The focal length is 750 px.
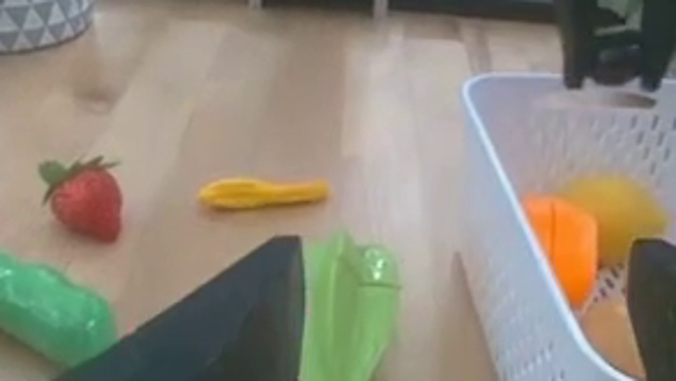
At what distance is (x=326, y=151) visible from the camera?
1.473 ft

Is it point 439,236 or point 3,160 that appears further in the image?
point 3,160

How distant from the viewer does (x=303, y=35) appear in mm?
593

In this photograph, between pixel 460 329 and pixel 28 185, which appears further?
pixel 28 185

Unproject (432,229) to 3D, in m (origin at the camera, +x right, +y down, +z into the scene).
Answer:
(0.050, 0.020, 0.392)

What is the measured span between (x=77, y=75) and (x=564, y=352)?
0.395 meters

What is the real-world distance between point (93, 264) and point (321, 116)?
18.4 cm

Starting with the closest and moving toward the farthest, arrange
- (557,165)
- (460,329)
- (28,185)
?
(460,329)
(557,165)
(28,185)

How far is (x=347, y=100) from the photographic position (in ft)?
1.654

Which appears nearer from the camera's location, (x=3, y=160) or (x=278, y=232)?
(x=278, y=232)

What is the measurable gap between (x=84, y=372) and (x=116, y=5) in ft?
1.946

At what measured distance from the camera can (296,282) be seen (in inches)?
3.92

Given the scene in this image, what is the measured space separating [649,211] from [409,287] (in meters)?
0.120

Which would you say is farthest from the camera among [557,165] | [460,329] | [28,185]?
[28,185]

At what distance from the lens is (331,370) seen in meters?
0.279

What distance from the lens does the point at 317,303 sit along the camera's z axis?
0.295 m

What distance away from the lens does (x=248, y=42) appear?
0.572m

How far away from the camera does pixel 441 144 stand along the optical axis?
46.6 cm

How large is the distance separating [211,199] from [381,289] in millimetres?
126

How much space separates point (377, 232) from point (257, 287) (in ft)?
0.997

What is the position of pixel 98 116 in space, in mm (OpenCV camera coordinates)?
(-146, -46, 464)

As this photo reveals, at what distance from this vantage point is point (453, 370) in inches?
12.32

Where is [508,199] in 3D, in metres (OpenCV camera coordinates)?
(0.063, 0.003, 0.272)
